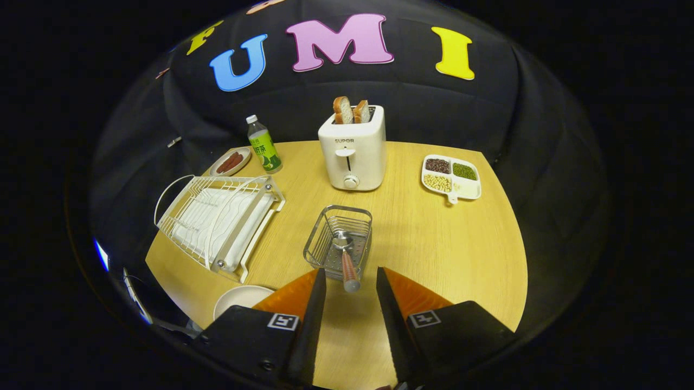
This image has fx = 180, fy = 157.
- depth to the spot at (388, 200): 369 millimeters.
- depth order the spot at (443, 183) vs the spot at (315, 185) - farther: The spot at (315, 185).
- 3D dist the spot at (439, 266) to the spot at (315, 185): 344 millimeters.
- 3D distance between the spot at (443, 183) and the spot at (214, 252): 558 millimeters.
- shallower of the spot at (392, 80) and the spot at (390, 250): The spot at (390, 250).
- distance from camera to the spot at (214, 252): 305 millimeters.
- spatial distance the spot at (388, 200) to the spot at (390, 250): 127 millimeters.
